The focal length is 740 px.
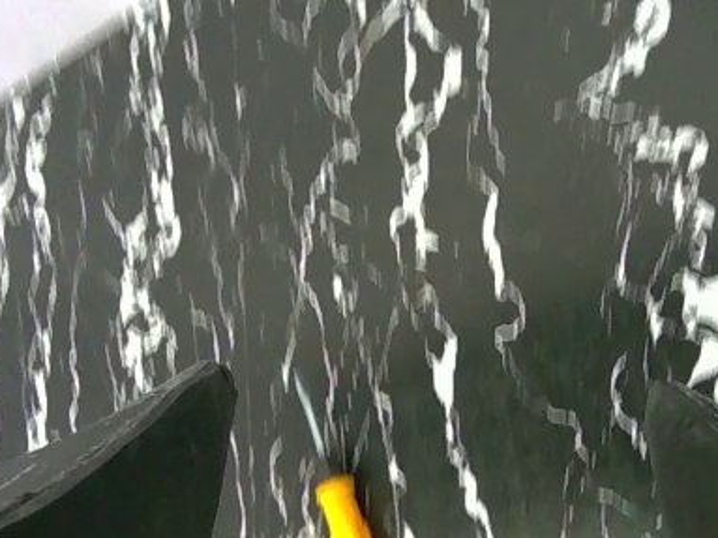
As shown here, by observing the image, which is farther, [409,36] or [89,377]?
[89,377]

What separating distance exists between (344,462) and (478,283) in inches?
4.43

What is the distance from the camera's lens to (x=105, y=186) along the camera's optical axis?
1.822 ft

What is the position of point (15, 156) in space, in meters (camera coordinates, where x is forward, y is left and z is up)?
(0.643, 0.280, 0.092)

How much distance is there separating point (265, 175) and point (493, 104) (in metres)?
0.15

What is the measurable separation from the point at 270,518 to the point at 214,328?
120 mm

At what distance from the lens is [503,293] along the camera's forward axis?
13.41 inches

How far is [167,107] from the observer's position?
0.54 metres

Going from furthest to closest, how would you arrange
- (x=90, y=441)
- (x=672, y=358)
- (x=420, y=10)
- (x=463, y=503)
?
(x=420, y=10), (x=463, y=503), (x=672, y=358), (x=90, y=441)

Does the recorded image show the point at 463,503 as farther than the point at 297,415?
No

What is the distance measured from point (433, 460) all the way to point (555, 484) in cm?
6.1

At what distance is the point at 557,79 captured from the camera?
35.4cm

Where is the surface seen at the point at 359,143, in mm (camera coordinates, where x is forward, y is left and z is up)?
(419, -1, 70)

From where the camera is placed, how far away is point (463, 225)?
1.192ft

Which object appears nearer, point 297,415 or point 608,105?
point 608,105

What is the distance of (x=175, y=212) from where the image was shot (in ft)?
1.64

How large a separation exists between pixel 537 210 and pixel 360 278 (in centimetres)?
10.3

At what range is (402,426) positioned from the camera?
0.35 metres

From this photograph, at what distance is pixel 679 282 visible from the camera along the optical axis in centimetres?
29.2

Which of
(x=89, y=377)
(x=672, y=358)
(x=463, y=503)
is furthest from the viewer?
(x=89, y=377)

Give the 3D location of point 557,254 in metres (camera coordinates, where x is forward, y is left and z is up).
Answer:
(0.329, -0.091, 0.007)

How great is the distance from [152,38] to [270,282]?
0.25 metres

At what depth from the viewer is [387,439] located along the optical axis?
0.36 m
